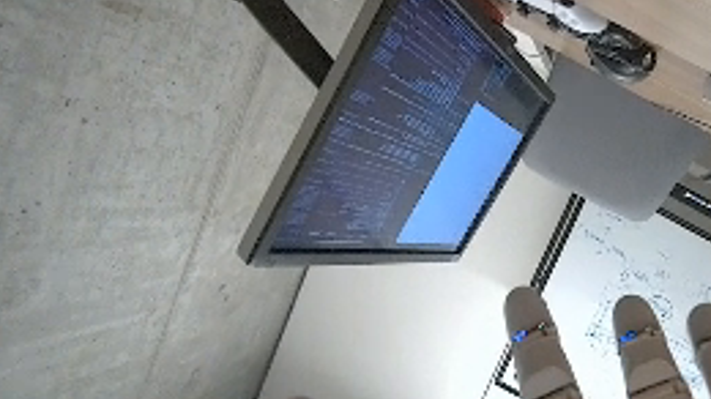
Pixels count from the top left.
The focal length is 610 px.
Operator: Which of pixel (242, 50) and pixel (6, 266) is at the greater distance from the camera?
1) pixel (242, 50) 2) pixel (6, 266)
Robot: 1
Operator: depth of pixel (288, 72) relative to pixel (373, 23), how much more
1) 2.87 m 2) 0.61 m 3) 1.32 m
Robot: 3
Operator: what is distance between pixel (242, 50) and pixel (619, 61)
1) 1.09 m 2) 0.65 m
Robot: 1
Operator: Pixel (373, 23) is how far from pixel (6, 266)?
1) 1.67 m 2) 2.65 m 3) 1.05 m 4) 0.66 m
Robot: 3
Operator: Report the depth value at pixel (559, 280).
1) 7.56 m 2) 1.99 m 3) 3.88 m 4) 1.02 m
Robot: 2
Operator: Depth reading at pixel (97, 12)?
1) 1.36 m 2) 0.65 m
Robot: 1
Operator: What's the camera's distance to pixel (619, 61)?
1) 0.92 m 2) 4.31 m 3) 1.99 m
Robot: 1
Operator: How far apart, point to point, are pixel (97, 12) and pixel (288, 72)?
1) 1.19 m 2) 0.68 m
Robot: 2
